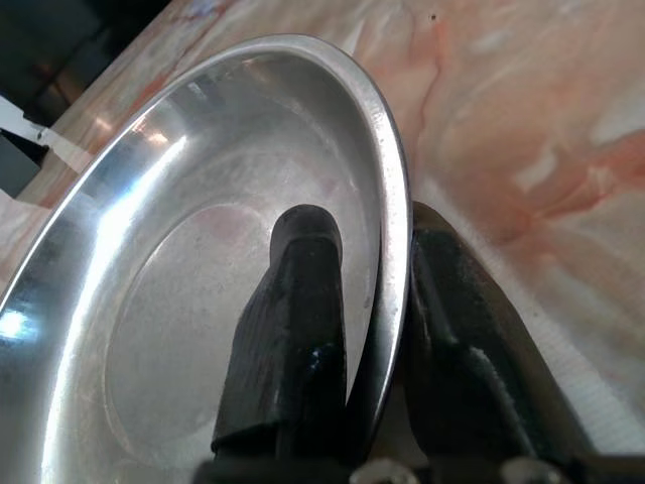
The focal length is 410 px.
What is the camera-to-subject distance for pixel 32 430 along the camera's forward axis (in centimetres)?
16.2

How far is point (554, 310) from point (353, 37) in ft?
0.621

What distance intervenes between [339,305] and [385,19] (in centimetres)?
20.3

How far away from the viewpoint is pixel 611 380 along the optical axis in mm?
81

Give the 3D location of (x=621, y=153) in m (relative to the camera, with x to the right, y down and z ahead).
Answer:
(0.078, -0.022, 0.105)

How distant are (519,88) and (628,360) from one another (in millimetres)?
93

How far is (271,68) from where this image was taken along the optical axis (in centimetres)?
14.2

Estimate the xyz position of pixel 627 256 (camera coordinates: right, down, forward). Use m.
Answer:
(0.070, 0.004, 0.091)

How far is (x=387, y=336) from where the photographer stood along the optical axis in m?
0.064

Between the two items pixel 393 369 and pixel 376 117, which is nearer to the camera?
pixel 393 369

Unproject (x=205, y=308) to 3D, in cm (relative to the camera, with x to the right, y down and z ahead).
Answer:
(-4.3, 2.5, 14.8)

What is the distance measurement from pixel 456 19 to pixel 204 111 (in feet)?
0.390

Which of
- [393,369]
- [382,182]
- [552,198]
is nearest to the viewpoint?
[393,369]

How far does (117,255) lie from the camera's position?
196 millimetres

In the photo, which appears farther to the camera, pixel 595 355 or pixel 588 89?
pixel 588 89

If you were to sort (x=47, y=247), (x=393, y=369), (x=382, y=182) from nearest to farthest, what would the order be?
(x=393, y=369) < (x=382, y=182) < (x=47, y=247)

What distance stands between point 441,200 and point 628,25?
0.076m

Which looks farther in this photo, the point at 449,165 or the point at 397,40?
the point at 397,40

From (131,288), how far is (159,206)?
41 millimetres

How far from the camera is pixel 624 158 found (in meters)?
0.104

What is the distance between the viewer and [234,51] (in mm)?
149

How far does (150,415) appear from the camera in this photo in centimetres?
13.9

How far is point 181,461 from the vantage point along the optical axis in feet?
0.397
